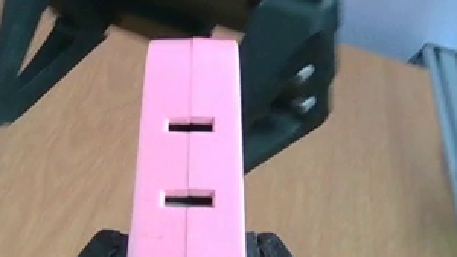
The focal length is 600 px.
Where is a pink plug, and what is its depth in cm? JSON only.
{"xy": [188, 181], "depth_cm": 8.9}
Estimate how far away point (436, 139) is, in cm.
61.5
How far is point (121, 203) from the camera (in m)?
0.464
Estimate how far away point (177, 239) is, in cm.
8.3
